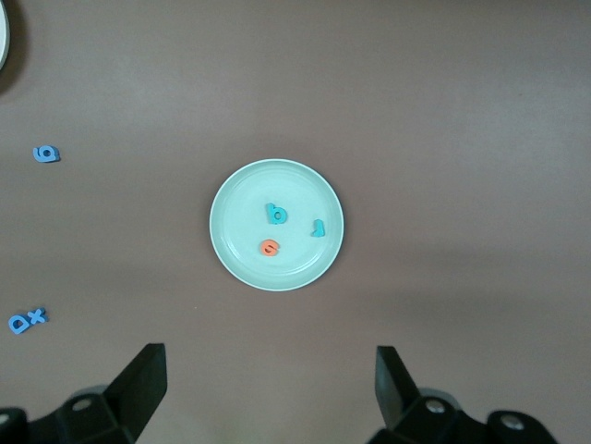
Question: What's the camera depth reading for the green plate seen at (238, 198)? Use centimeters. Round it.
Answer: 54

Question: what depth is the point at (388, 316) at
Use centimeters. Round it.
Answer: 57

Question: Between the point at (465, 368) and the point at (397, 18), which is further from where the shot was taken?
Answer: point at (465, 368)

